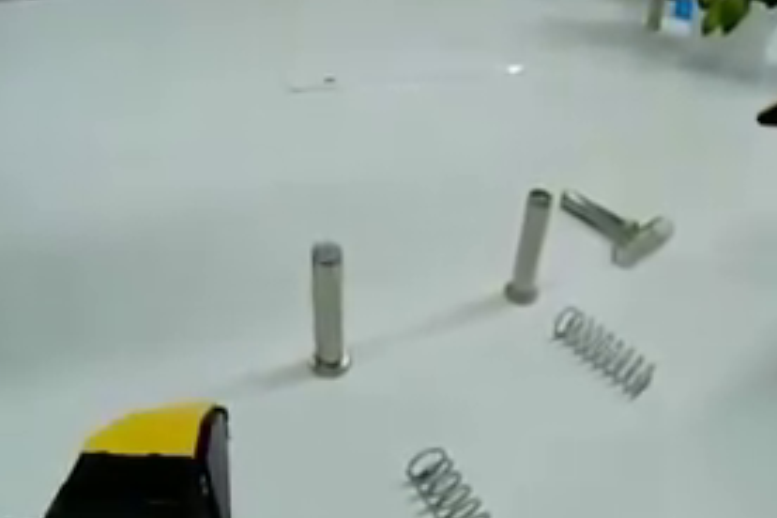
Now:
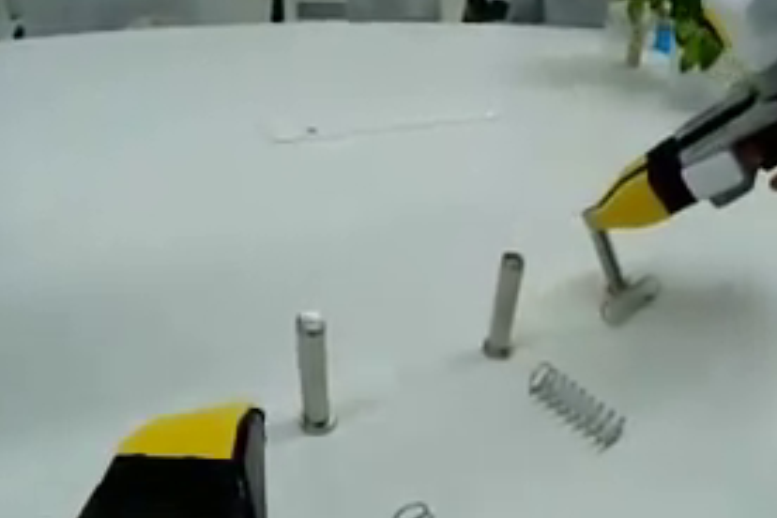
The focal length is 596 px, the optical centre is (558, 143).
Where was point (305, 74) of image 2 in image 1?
[322, 28]
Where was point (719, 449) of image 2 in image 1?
[750, 401]
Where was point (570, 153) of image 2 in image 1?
[591, 108]
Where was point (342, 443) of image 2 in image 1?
[354, 387]
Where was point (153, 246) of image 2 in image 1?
[163, 188]
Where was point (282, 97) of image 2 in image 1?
[299, 48]
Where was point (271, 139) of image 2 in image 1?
[288, 87]
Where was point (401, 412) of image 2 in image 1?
[418, 355]
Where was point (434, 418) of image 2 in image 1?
[454, 361]
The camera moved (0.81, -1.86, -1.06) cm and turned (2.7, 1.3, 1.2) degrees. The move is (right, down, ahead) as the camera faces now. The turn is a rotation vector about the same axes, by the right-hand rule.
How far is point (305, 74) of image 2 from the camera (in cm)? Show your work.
Match in image 1: (322, 28)
Lens distortion: too large to triangulate
Depth by eye: about 76.3 cm
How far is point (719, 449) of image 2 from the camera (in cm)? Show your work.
Match in image 1: (750, 401)
Lens distortion: too large to triangulate
Depth by eye: about 25.5 cm
